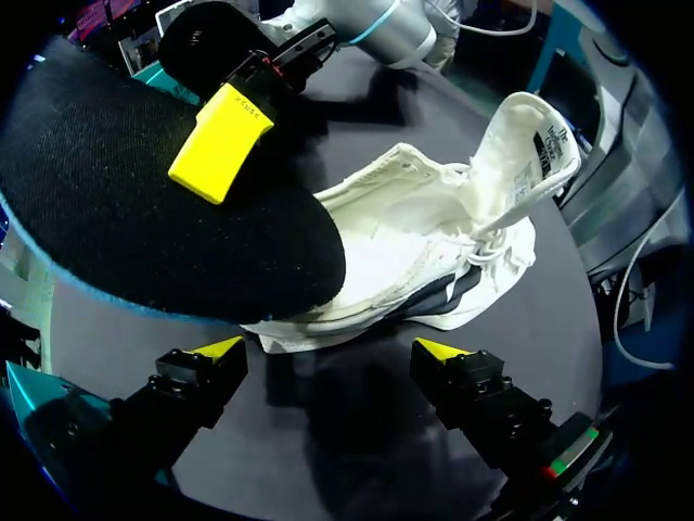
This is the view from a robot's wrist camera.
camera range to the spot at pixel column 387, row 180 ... 4.9 inches.
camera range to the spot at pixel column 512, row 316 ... 7.4 inches.
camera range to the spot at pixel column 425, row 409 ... 6.1 inches.
